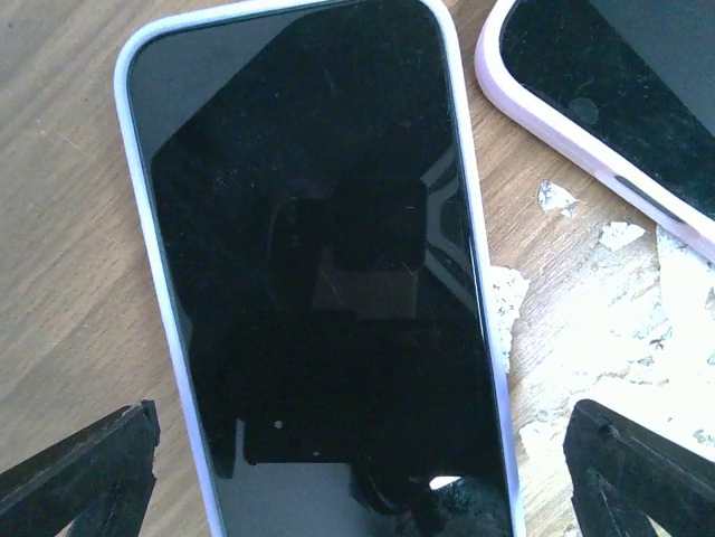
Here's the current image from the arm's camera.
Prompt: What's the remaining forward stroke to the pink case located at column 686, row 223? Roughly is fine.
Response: 2 cm

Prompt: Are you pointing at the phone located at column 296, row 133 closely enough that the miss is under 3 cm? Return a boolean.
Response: False

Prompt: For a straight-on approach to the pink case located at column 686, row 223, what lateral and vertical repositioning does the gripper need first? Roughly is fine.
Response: Right by 7 cm, up by 4 cm

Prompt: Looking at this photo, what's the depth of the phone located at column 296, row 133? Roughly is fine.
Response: 10 cm

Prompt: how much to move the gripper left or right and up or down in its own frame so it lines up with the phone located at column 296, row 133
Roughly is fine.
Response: Left by 1 cm, up by 6 cm

